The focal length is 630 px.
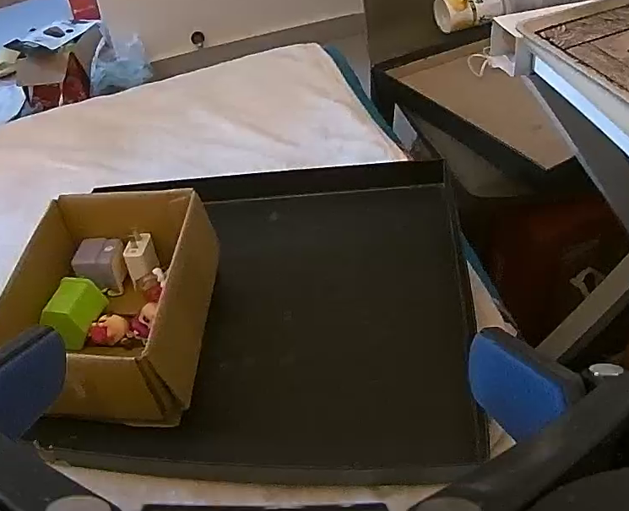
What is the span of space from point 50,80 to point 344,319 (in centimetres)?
138.5

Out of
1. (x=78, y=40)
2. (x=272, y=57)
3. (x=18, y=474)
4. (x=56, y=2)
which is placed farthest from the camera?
(x=56, y=2)

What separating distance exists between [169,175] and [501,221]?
0.37 meters

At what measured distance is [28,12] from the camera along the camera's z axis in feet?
7.51

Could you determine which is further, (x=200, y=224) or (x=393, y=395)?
(x=200, y=224)

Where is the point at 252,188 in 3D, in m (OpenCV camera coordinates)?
(-0.062, -0.067, 0.632)

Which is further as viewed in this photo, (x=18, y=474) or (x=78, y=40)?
(x=78, y=40)

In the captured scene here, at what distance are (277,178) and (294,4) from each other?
4.109 feet

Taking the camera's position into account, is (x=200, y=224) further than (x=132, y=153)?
No

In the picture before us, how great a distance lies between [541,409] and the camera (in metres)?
0.10

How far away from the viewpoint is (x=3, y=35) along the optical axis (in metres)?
2.15

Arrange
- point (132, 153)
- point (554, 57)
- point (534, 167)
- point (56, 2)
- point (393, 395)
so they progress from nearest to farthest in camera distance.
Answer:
1. point (554, 57)
2. point (393, 395)
3. point (534, 167)
4. point (132, 153)
5. point (56, 2)

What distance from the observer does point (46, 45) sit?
1545 millimetres

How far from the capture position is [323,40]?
5.818ft

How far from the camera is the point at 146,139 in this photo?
29.50 inches

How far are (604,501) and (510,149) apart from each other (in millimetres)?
600

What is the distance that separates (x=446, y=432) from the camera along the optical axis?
1.426 ft

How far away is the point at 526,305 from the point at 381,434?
0.45 meters

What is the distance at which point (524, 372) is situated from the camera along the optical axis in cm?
10.4

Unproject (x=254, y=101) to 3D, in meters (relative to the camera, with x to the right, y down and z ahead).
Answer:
(-0.075, -0.194, 0.776)

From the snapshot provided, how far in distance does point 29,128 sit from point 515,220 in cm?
65.9

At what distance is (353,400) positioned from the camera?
0.46 m

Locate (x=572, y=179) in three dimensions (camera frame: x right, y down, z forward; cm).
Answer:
(26.0, -7.1, 59.3)
